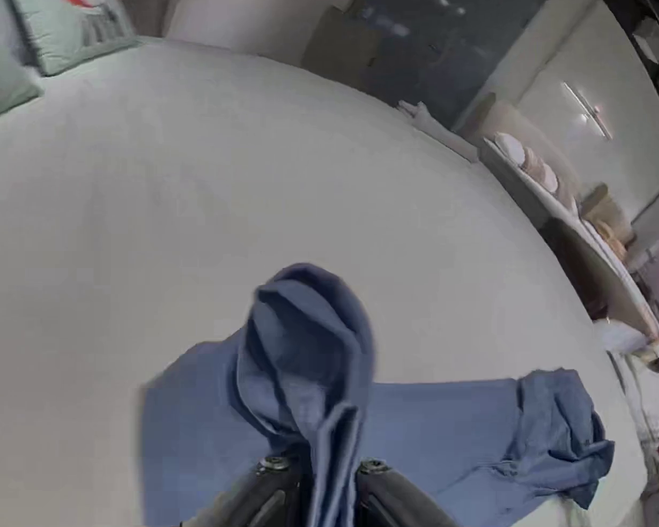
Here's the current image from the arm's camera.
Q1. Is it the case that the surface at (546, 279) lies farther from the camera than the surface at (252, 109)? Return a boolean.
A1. True

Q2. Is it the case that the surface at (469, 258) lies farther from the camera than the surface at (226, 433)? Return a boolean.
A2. True

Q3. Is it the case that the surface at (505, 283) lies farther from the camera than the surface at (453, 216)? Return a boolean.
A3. False

